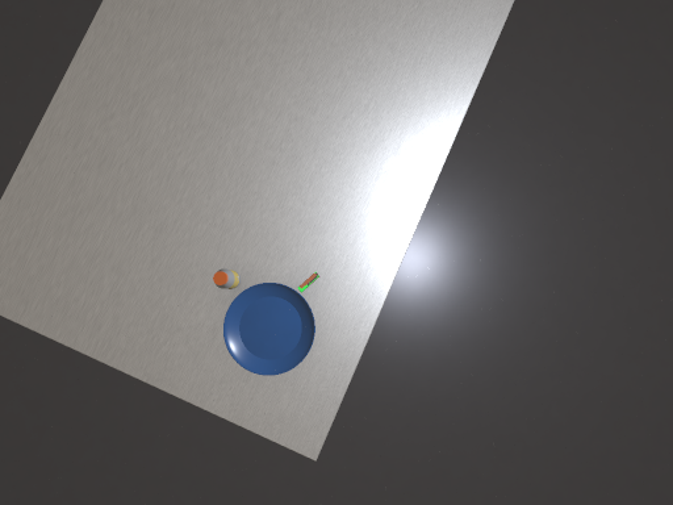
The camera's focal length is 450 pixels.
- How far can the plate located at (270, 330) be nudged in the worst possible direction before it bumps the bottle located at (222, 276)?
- ~0.02 m
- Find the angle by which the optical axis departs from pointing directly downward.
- ~5 deg
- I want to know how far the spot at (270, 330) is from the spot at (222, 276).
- ~0.18 m
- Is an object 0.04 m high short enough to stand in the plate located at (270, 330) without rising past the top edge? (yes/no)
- no
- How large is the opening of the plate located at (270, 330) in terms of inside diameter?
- ~0.21 m
